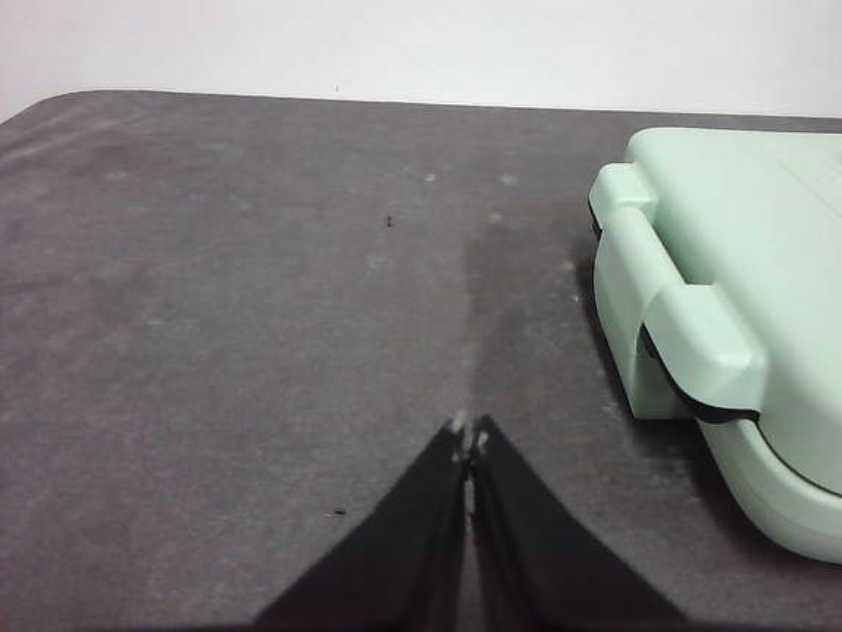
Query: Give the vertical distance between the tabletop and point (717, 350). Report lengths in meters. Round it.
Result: Its height is 0.08 metres.
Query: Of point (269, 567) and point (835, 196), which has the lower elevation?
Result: Point (269, 567) is lower.
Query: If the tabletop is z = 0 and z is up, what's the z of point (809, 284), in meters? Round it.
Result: Its height is 0.08 metres.
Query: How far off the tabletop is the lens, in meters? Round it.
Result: The camera is at 0.21 metres.
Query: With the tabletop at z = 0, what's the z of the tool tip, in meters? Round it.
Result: I'd estimate 0.12 metres.
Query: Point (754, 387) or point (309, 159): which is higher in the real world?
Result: It's point (754, 387).
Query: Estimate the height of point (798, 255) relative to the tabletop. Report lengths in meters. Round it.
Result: It's 0.09 metres up.
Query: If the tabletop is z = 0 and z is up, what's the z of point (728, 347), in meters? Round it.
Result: Its height is 0.08 metres.
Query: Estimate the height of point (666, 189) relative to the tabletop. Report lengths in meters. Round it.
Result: Its height is 0.08 metres.
